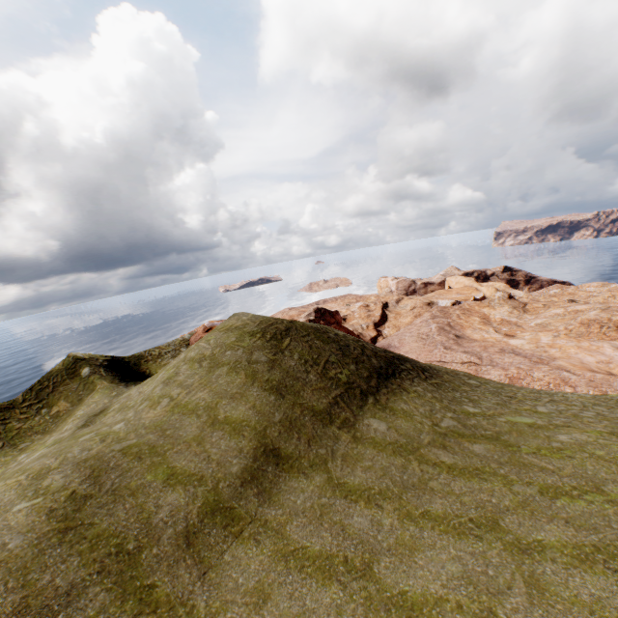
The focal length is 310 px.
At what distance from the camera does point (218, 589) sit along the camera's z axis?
853 cm

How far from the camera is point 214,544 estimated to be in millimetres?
9812

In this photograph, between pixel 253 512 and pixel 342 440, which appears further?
pixel 342 440

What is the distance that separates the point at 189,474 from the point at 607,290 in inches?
2543

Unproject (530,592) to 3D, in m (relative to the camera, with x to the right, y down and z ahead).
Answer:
(5.26, 6.72, 7.33)

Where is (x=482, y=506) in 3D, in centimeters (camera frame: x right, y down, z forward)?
(583, 665, 1040)

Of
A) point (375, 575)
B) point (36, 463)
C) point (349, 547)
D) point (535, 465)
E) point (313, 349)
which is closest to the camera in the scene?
point (375, 575)

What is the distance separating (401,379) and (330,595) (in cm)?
1409

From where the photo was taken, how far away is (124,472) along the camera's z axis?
1201 cm

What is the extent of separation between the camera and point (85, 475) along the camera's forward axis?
11734 millimetres

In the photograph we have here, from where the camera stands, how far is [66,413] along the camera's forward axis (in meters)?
27.1

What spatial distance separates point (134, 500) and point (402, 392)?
14.2 meters

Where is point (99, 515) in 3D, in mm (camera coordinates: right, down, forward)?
(-6924, 6828, 10234)

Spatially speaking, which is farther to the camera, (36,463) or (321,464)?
(36,463)

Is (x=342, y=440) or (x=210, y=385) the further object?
(x=210, y=385)

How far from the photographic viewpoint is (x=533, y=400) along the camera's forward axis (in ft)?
70.0

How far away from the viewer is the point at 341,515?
1054 centimetres

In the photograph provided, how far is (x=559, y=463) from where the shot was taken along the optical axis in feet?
40.5

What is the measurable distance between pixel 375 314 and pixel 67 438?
2025 inches

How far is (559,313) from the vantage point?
4372cm

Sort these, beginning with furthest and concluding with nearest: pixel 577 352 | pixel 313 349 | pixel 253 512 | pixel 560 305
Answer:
pixel 560 305 > pixel 577 352 > pixel 313 349 > pixel 253 512

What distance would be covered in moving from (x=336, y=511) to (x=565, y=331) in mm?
40127

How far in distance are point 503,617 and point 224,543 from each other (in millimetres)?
7687
